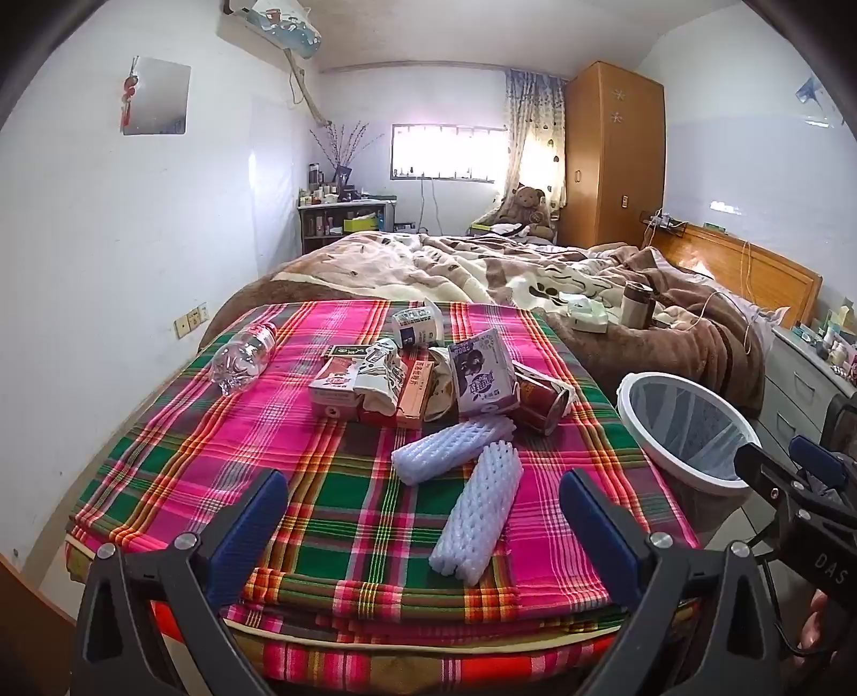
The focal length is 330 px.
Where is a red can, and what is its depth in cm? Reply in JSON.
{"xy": [544, 402], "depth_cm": 28.9}
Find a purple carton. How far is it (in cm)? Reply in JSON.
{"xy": [480, 372], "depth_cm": 29.1}
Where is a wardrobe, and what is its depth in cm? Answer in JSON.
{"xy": [611, 156], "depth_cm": 155.8}
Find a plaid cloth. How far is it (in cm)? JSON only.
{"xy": [332, 461], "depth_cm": 27.1}
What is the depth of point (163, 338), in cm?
108.4
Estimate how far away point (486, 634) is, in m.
0.15
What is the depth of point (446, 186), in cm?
249.6
